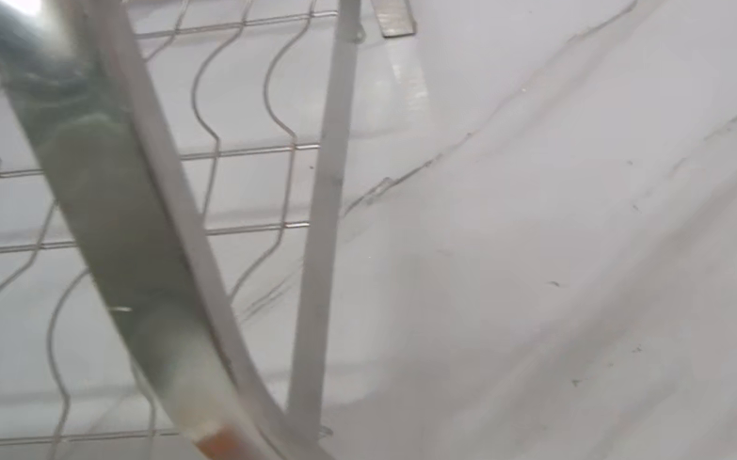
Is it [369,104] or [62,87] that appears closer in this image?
[62,87]

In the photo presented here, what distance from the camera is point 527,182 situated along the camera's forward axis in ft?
1.014

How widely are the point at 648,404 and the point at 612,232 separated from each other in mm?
79

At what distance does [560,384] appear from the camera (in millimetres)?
254

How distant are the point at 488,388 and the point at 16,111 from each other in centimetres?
19.9

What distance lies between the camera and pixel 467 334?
27.8cm

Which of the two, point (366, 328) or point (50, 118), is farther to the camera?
point (366, 328)

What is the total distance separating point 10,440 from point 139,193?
0.244 metres

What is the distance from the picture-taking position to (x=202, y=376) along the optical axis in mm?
136

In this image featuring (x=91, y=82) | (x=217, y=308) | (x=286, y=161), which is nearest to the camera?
(x=91, y=82)

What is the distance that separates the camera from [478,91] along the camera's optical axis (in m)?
0.347

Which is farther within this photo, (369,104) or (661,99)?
(369,104)

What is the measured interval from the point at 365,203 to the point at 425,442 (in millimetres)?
120

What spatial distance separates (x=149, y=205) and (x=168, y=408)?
47 mm

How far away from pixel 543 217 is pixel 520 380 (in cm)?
7.8

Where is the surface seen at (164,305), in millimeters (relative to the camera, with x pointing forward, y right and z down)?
(128, -37, 14)

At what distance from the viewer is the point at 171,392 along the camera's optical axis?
141 mm

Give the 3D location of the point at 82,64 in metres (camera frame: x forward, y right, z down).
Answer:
(0.108, -0.042, -0.024)

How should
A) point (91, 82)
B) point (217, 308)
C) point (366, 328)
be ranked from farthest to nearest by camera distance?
point (366, 328)
point (217, 308)
point (91, 82)

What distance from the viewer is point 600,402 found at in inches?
9.65

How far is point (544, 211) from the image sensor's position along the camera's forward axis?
0.977 ft

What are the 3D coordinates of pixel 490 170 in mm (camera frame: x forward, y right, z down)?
(319, 64, -28)

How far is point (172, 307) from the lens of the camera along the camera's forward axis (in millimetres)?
128
